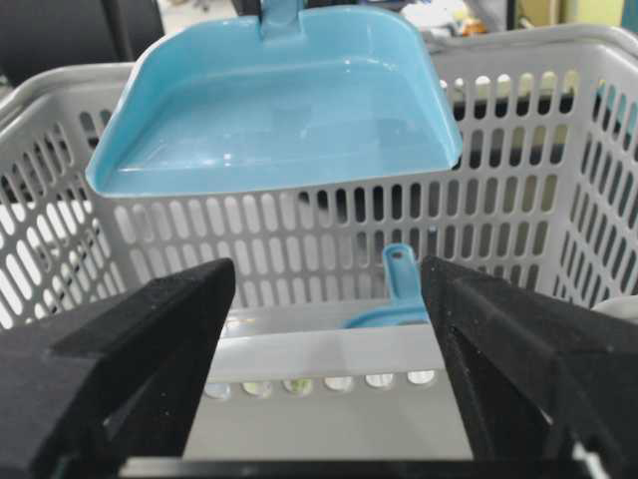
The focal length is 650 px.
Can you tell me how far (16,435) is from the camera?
7.8 centimetres

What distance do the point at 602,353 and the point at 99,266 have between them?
0.44 m

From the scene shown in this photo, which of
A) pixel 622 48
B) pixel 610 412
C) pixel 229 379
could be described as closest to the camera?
pixel 610 412

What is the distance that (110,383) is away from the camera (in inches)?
3.46

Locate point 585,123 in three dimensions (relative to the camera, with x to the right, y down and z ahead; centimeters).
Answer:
(18.7, -8.7, 44.8)

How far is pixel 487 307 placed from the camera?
4.30 inches

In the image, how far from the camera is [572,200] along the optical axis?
0.47 meters

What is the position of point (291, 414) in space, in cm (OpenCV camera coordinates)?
(-0.9, 6.6, 25.6)

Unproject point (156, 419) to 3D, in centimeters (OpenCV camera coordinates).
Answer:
(-2.9, 3.1, 11.9)

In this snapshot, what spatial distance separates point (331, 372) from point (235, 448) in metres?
0.08

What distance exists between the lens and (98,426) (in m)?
0.09

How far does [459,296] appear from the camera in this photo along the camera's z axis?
12.5 centimetres

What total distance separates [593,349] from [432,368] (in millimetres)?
127

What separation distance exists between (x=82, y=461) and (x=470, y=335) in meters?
0.07

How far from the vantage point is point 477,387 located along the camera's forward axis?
0.12 meters

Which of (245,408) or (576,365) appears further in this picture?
(245,408)

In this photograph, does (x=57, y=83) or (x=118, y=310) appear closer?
(x=118, y=310)

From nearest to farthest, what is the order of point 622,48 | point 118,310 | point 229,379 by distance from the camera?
point 118,310 → point 229,379 → point 622,48

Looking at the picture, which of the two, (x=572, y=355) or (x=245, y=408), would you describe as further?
(x=245, y=408)

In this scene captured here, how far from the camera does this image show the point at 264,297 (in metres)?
0.53

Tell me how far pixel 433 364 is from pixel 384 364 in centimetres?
1.6

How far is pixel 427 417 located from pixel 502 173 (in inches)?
10.45

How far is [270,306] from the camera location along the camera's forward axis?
0.52 m
